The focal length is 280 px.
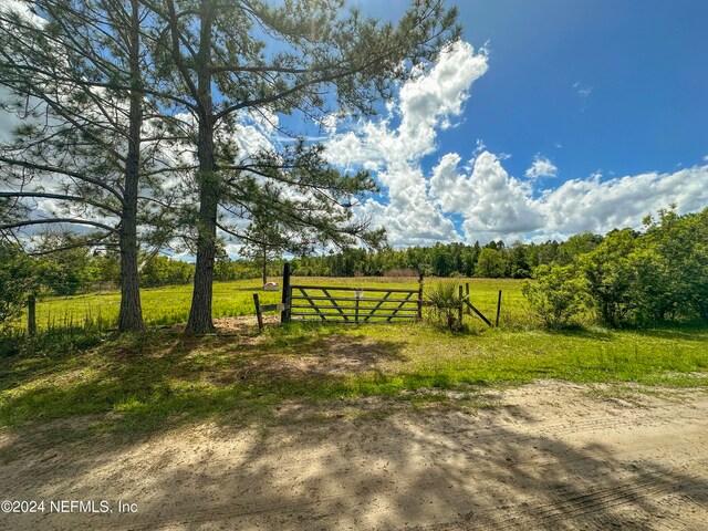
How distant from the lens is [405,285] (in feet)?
123

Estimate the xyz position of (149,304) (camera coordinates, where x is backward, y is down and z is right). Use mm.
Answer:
(-17047, 2371, -12323)

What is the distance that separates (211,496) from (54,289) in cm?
793

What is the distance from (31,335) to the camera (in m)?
6.59

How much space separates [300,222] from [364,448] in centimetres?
635

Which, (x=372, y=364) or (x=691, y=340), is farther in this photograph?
(x=691, y=340)

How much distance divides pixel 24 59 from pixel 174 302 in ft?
50.4

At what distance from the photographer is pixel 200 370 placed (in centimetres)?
541

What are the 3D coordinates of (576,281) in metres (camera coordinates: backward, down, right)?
(-10.29, 0.58, 8.12)

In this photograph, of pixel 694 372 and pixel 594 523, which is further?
pixel 694 372

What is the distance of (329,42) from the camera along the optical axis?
247 inches

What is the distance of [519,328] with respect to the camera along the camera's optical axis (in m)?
10.2

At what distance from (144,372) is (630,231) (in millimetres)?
18174

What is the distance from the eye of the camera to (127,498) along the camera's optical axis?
2.29 metres

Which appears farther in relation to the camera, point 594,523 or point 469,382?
point 469,382

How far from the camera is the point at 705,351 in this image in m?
7.29

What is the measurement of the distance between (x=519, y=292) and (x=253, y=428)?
107 feet

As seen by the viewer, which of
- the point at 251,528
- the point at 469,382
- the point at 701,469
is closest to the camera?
the point at 251,528

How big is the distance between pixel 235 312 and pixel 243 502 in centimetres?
1165

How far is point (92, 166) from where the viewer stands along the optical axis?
7070 millimetres

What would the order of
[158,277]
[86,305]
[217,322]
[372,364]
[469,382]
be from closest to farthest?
[469,382] → [372,364] → [217,322] → [86,305] → [158,277]

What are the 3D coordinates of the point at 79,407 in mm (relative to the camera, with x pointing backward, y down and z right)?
(-3879, 1953, -3777)

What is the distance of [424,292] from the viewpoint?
36.8 ft
